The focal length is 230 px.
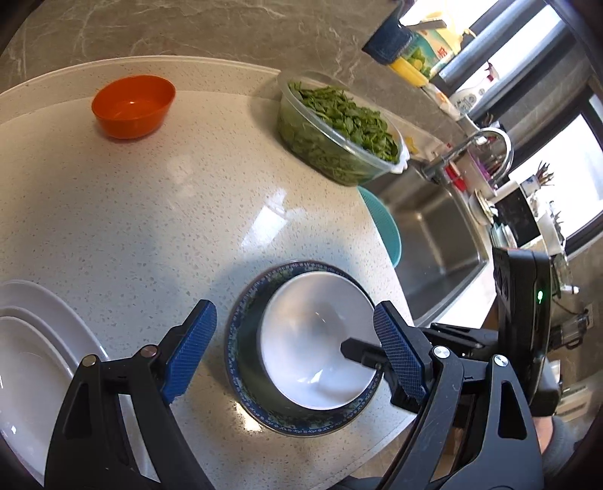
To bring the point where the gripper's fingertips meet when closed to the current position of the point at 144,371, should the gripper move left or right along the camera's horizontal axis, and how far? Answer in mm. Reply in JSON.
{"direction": "left", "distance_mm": 49}

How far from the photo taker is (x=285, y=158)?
12.42 inches

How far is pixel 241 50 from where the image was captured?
276 mm

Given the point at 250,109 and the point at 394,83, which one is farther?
the point at 394,83

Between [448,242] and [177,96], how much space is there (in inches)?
44.72

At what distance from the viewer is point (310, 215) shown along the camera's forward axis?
0.920ft

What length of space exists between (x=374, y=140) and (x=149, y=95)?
1.212ft

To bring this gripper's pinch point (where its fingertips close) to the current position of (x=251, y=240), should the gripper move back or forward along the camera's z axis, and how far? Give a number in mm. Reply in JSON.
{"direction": "forward", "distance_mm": 101}

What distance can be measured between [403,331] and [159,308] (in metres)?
0.180

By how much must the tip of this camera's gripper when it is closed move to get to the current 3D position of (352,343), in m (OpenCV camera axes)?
(0.041, 0.036, 0.026)

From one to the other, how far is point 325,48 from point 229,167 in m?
0.323

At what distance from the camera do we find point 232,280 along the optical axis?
0.673ft

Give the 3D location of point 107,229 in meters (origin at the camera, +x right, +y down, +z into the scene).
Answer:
(-0.184, -0.016, 0.171)

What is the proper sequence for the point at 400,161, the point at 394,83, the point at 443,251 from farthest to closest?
the point at 443,251, the point at 394,83, the point at 400,161

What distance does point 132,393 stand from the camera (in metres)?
0.045

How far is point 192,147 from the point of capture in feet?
0.842

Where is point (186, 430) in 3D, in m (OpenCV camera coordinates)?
(-0.092, 0.154, 0.133)

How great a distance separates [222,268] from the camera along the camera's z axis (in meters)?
0.206

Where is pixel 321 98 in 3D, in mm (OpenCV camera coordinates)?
(42, -258, 347)

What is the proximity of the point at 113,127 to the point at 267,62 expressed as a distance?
0.943 feet

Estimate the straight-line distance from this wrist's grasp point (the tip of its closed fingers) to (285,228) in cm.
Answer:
13.7

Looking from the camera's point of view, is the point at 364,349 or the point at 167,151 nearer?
the point at 364,349

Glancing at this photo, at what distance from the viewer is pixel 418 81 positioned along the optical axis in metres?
0.480

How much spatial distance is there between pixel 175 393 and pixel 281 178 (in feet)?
0.883

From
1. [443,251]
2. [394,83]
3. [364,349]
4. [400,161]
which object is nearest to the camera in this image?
[364,349]

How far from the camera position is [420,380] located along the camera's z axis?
0.061 meters

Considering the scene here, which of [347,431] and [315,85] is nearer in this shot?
[347,431]
